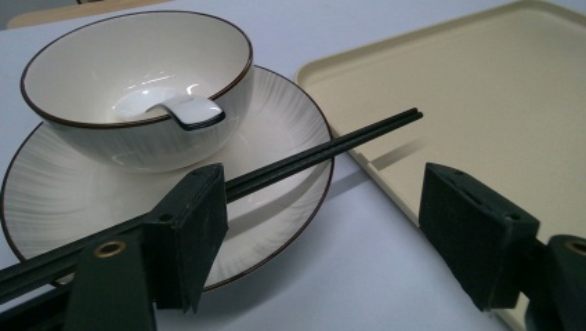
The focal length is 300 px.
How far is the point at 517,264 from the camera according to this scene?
6.8 centimetres

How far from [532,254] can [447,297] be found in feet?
0.351

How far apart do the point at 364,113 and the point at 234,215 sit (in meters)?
0.135

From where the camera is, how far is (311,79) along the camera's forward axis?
26.9 centimetres

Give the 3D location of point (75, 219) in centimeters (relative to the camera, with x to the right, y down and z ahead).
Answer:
(-12.3, 3.1, 16.8)

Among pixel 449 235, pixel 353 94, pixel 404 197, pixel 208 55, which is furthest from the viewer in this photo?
pixel 353 94

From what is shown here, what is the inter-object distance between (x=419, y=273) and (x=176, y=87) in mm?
196

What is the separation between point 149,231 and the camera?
0.066 m

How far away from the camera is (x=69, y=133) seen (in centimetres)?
13.1

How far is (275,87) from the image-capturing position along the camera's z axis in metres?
0.227

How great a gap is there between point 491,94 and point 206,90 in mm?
246

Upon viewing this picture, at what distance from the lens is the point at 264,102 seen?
9.08 inches

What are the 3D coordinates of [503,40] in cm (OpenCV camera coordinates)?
(23.4, -13.9, 33.0)

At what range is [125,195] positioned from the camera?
18.3 cm

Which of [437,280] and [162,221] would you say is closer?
[162,221]

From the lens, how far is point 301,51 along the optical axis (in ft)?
0.995

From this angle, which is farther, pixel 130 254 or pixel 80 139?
pixel 80 139

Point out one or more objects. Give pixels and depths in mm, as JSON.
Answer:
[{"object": "plate", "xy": [290, 138], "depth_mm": 212}, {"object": "chopsticks", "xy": [325, 148], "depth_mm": 170}, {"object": "bowl", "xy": [138, 88], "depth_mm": 201}, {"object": "spoon", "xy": [180, 109], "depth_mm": 116}]
